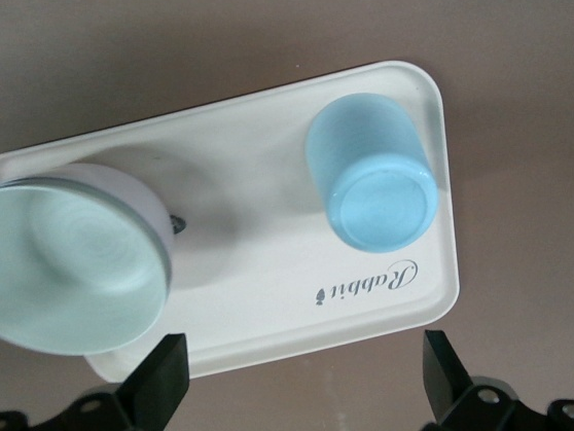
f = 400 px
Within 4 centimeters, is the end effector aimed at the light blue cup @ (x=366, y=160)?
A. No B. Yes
A.
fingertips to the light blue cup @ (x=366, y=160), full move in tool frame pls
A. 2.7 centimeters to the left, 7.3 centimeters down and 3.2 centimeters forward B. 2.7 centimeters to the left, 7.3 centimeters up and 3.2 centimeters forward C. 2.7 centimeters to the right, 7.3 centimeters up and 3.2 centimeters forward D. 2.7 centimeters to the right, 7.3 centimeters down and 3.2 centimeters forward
C.
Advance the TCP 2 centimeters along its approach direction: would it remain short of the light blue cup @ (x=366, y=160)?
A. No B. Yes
B.
